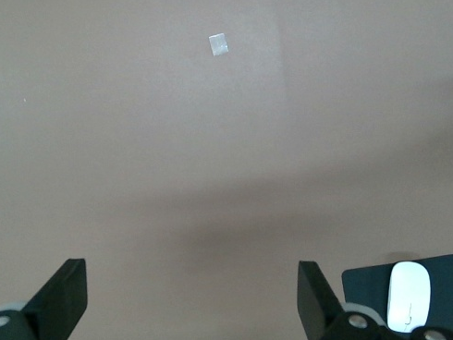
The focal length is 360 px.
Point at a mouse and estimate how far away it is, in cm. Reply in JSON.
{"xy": [410, 293], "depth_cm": 53.0}
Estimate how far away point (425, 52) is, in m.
0.524
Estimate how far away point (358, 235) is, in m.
0.551
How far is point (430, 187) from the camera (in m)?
0.539
